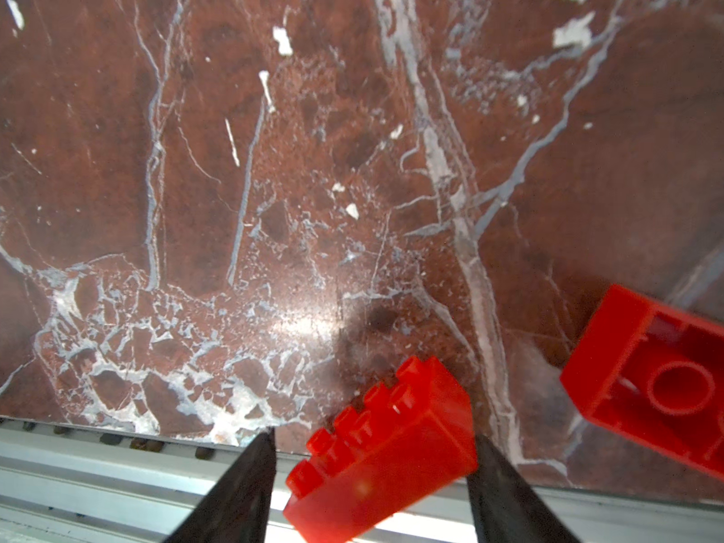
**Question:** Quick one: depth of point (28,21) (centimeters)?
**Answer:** The camera is 12.4 centimeters from point (28,21).

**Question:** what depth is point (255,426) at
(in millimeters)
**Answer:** It's about 137 millimeters away.

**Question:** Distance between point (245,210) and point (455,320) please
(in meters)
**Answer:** I get 0.086 meters.

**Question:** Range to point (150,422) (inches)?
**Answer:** About 6.1 inches.

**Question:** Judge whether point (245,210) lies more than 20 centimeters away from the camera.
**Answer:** no

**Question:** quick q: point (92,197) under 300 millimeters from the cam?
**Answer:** yes

